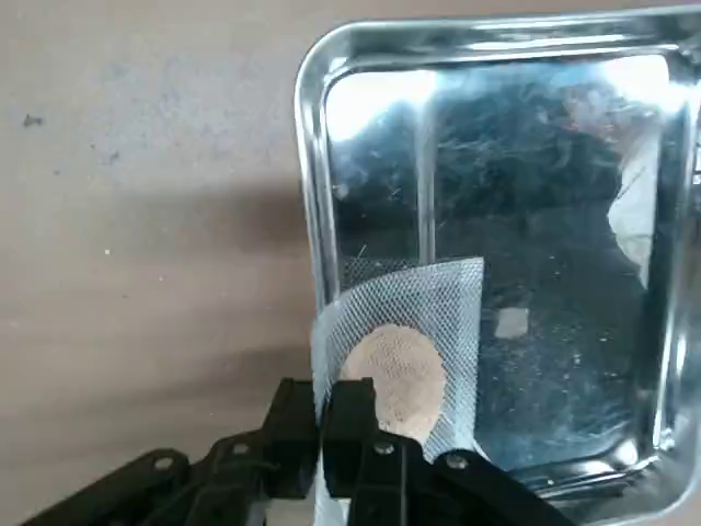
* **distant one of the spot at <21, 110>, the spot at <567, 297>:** The spot at <567, 297>.
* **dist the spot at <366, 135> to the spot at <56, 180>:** 5 in.
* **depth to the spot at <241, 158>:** 7 in.
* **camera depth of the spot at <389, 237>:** 8 in.
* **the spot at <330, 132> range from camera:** 7 in.
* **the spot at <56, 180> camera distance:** 7 in.
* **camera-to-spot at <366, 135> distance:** 7 in.
